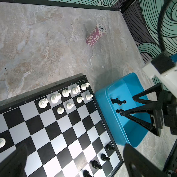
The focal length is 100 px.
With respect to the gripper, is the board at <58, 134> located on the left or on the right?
left
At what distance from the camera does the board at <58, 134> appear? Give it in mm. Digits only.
242
